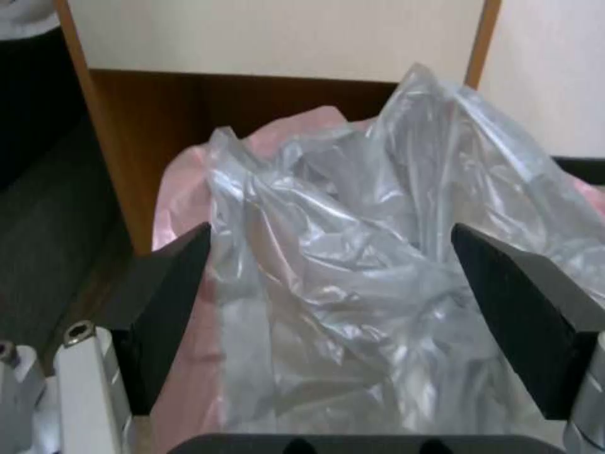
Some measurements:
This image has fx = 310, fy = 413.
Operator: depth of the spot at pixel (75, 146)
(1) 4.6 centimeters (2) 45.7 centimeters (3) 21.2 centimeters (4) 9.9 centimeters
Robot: (2) 45.7 centimeters
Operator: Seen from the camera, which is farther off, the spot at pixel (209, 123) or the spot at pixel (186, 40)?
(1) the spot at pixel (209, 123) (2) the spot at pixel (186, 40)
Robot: (1) the spot at pixel (209, 123)
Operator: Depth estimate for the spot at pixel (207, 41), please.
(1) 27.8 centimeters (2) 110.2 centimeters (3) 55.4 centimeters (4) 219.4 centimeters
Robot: (1) 27.8 centimeters
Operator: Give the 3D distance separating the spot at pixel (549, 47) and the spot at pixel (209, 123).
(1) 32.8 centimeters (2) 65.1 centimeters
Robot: (2) 65.1 centimeters
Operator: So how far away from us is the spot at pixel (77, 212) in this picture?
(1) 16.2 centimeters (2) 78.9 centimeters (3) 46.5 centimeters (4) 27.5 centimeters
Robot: (3) 46.5 centimeters
